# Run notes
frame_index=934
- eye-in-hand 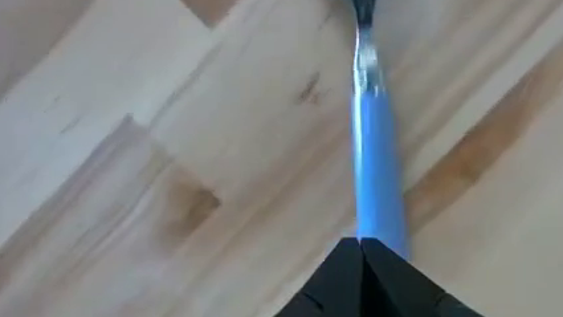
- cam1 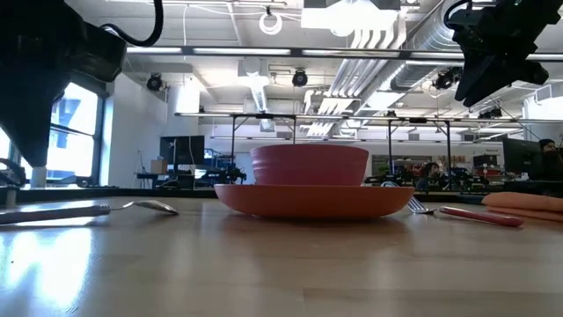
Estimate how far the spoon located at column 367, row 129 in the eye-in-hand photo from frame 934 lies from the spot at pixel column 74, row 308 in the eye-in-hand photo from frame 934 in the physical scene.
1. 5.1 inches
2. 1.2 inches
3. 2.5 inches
1
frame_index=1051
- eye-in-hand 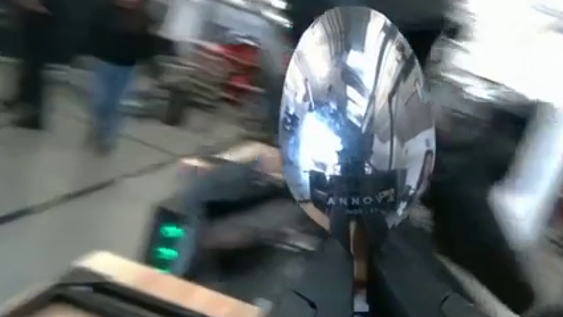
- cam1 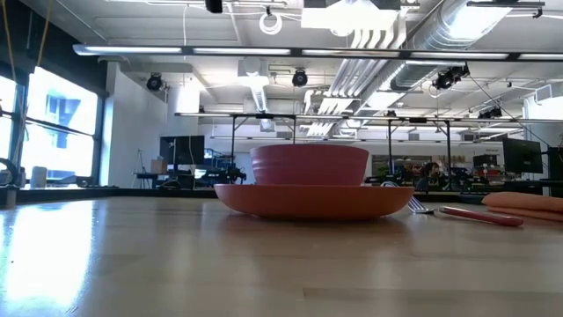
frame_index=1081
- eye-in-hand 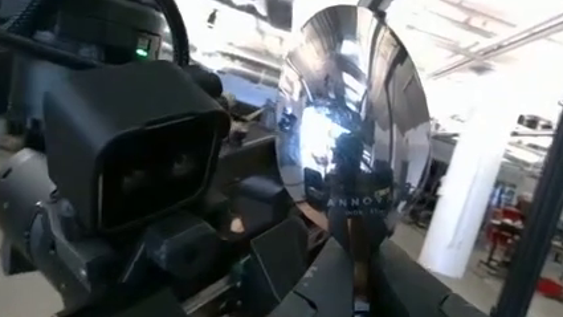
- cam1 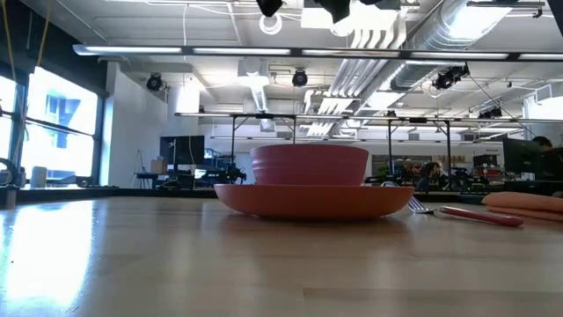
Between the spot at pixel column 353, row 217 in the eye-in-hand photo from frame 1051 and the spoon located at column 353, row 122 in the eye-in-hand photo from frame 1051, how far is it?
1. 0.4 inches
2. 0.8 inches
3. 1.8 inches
2
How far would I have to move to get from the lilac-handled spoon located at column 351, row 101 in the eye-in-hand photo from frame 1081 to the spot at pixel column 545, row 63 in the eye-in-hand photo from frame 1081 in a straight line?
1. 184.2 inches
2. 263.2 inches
1
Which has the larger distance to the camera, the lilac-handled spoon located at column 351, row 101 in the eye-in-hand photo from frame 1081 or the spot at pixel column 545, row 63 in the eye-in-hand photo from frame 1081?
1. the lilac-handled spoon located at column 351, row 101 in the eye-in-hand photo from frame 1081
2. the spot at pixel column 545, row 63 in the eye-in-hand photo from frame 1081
2
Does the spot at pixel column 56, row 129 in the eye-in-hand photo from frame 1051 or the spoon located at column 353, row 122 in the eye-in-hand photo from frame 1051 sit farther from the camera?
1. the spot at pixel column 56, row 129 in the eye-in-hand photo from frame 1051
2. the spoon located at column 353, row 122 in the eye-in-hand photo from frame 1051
1
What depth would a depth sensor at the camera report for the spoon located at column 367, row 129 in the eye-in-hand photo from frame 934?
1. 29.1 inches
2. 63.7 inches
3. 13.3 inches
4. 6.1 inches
4
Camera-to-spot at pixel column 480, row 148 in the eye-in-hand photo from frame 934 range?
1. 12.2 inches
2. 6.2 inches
2
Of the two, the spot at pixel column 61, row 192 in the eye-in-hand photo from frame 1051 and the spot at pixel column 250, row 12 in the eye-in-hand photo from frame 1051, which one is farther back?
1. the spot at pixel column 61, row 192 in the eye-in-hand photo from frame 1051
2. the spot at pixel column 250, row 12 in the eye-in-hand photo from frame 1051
2
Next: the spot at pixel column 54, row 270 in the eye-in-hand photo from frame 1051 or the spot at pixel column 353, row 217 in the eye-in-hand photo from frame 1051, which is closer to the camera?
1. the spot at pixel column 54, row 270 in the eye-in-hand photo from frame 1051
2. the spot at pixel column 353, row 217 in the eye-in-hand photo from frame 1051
2
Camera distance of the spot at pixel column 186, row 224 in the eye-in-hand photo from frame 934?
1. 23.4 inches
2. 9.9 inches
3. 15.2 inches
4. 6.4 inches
4
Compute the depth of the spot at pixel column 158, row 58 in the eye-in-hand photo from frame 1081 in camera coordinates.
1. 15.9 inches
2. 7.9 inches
2
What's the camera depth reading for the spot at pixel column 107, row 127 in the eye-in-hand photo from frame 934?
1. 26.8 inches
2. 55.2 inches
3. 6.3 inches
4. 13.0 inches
3
